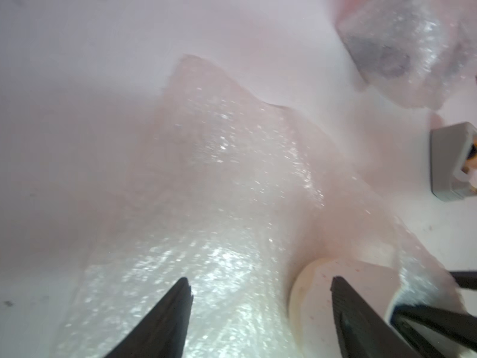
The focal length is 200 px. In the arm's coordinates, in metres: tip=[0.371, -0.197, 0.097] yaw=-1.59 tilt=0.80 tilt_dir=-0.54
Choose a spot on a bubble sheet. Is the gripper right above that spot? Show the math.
Bubble sheet: pixel (246, 199)
Going straight down, the gripper lands at: (215, 260)
Gap right in the picture ≈ 0.026 m
Gap up in the picture ≈ 0.048 m
Picture right, in the arm's axes = (cos(yaw), sin(yaw)) = (cos(-1.59), sin(-1.59)) = (-0.019, -1.000)
Picture up, in the arm's axes = (-sin(yaw), cos(yaw)) = (1.000, -0.019)
Move = gap right × picture right + gap up × picture up = 0.026 × (-0.019, -1.000) + 0.048 × (1.000, -0.019) = (0.048, -0.027) m
Target = tip + move = (0.371, -0.197) + (0.048, -0.027) = (0.419, -0.224) m
Distance to move = √(0.048² + (-0.027)²) = 0.055 m
Lined up (within 0.02 m)? 0.055 ≥ 0.02, so no
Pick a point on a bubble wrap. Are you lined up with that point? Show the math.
Bubble wrap: pixel (419, 45)
Going straight down, the gripper lands at: (215, 260)
Gap right in the picture ≈ 0.190 m
Gap up in the picture ≈ 0.202 m
Picture right, in the arm's axes = (cos(yaw), sin(yaw)) = (cos(-1.59), sin(-1.59)) = (-0.019, -1.000)
Picture up, in the arm's axes = (-sin(yaw), cos(yaw)) = (1.000, -0.019)
Move = gap right × picture right + gap up × picture up = 0.190 × (-0.019, -1.000) + 0.202 × (1.000, -0.019) = (0.198, -0.194) m
Target = tip + move = (0.371, -0.197) + (0.198, -0.194) = (0.569, -0.391) m
Distance to move = √(0.198² + (-0.194)²) = 0.277 m
Lined up (within 0.02 m)? 0.277 ≥ 0.02, so no
